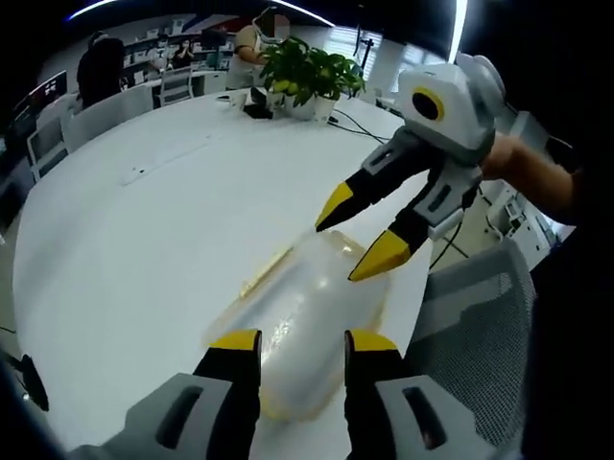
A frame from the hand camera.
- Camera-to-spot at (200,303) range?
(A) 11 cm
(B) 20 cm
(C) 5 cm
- B
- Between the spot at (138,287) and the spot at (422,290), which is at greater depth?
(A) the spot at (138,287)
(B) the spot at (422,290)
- B
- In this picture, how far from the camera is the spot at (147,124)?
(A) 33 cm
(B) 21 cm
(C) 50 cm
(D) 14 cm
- C
